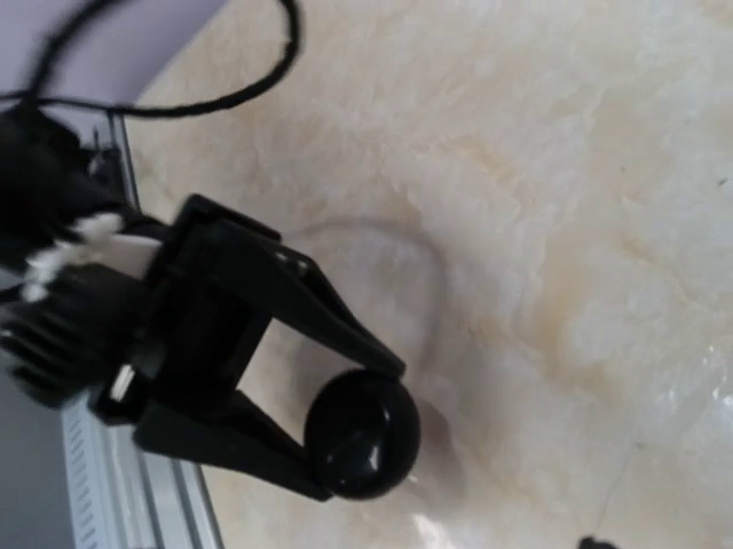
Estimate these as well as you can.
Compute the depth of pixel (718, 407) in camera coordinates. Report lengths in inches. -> around 7.4 inches
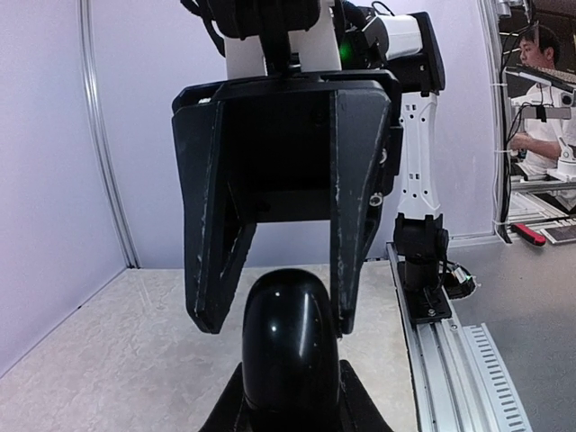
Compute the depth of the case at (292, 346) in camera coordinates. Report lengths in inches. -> around 2.5 inches
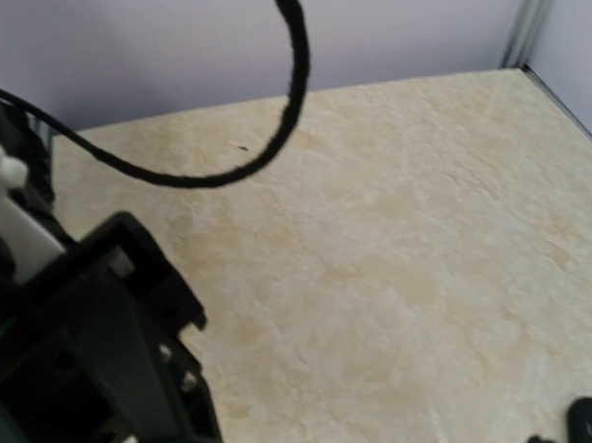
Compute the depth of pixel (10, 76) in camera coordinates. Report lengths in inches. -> around 21.4 inches
